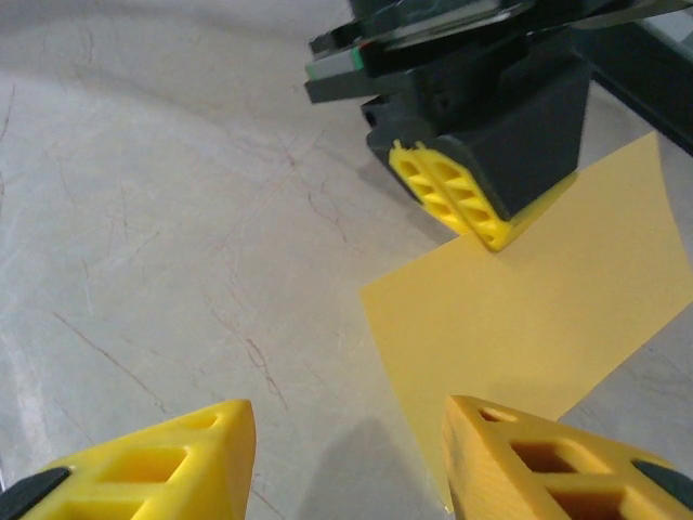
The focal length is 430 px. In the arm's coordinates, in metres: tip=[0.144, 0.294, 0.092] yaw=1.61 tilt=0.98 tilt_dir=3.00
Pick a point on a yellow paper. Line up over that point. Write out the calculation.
Yellow paper: pixel (521, 327)
Going straight down, the gripper lands at: (294, 452)
Error right in the picture ≈ 0.093 m
Error up in the picture ≈ 0.048 m
Picture right, in the arm's axes = (cos(yaw), sin(yaw)) = (cos(1.61), sin(1.61)) = (-0.039, 0.999)
Picture up, in the arm's axes = (-sin(yaw), cos(yaw)) = (-0.999, -0.039)
Move = error right × picture right + error up × picture up = 0.093 × (-0.039, 0.999) + 0.048 × (-0.999, -0.039) = (-0.052, 0.091) m
Goal = tip + move = (0.144, 0.294) + (-0.052, 0.091) = (0.092, 0.385) m
Length of the move = √((-0.052)² + 0.091²) = 0.105 m
Lined up to begin with (within 0.02 m)? 0.105 ≥ 0.02, so no
